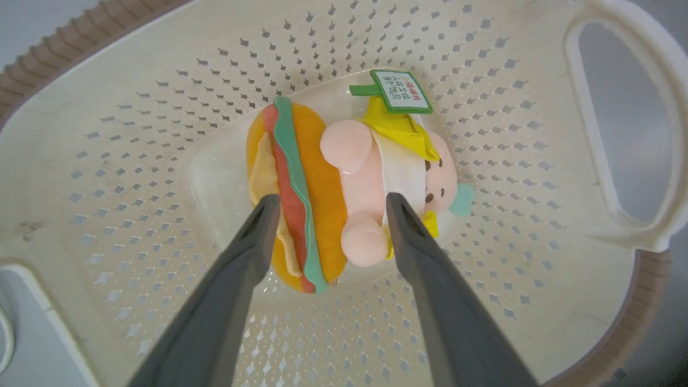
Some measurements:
> Say which is nearer to the lens: the spot at pixel <578, 272> or the spot at pixel <132, 198>.
the spot at pixel <578, 272>
> Range to the spot at pixel <194, 222>?
about 25.2 cm
> What's nearer the camera in this picture, the green-and-white tag located at <401, 90> or the orange burger located at <309, 182>?
the orange burger
> How far is the plush toy located at <342, 193> from where the picture was taken?
about 18.2 cm
> Tell me if the spot at pixel <344, 65> is beyond 9 cm from the camera. (Y/N)
Y
> How far does the spot at pixel <325, 198> lie from the point of view of this shot?
about 17.7 cm
> What's the camera's distance to the spot at pixel <129, 356>?
about 15.9 cm
> Next, the distance between the orange burger located at <309, 182> and the plush toy located at <342, 193>.
about 2.3 cm
